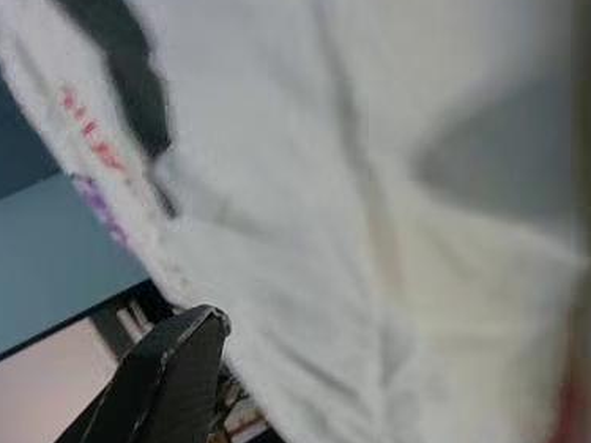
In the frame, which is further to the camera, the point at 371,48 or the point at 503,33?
the point at 371,48

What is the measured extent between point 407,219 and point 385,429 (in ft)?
0.30

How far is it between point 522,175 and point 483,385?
0.169ft

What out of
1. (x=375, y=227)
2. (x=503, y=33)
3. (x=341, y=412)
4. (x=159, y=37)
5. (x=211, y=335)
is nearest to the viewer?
(x=503, y=33)

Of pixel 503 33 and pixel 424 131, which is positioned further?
pixel 424 131

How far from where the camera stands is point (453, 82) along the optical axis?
0.313 feet

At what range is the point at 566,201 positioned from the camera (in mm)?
94

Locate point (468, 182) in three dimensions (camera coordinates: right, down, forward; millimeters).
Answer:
(28, -6, 102)

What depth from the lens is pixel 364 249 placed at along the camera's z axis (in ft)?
0.43

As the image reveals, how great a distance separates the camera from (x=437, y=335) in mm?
129

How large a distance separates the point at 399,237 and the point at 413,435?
6.9 centimetres

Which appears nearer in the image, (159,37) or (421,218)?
(421,218)

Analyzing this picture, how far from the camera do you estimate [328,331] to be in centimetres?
18.6

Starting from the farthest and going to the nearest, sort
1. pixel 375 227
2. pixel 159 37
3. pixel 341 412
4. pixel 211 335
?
pixel 341 412
pixel 159 37
pixel 375 227
pixel 211 335

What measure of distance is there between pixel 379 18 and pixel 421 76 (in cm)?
1.1

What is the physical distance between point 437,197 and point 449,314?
0.03 meters

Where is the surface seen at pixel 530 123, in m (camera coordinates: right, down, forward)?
(0.033, -0.014, 0.090)

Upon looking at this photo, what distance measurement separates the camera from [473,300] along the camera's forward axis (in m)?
0.12

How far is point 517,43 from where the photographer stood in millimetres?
83

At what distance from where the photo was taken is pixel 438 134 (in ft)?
0.34

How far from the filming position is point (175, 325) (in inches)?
3.88

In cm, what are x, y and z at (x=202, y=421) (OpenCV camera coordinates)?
(-1.4, 3.1, 10.0)

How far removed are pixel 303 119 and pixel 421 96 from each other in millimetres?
30
